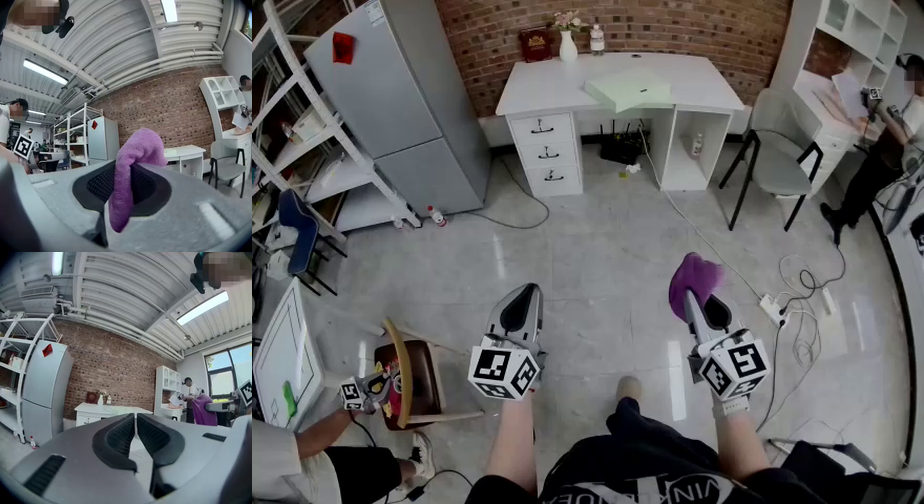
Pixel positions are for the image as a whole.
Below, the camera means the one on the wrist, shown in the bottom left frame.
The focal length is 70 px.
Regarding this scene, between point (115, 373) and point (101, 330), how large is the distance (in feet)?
4.03

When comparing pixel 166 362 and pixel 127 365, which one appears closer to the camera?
pixel 127 365

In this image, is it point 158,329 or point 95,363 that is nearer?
point 95,363

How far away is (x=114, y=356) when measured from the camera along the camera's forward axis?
1.76 meters

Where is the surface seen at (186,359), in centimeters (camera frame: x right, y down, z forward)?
(240.8, -75.1, 238.4)

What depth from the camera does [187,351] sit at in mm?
2279

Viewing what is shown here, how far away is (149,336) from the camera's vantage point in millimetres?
1712

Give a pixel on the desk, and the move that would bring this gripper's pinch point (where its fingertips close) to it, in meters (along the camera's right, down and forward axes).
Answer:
(106,409), offset (-0.336, 0.444, 1.025)

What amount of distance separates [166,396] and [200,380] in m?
1.30

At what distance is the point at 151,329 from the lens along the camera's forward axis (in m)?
1.69

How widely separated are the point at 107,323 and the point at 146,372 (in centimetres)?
162.5

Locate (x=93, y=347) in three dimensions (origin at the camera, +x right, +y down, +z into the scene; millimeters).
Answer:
(-752, -690, 1601)

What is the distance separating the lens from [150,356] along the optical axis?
2.23 meters

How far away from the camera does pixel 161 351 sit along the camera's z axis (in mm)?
2276

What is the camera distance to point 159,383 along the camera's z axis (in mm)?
1935

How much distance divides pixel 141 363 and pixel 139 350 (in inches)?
15.87

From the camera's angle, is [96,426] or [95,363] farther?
[95,363]

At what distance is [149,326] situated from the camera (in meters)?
1.66
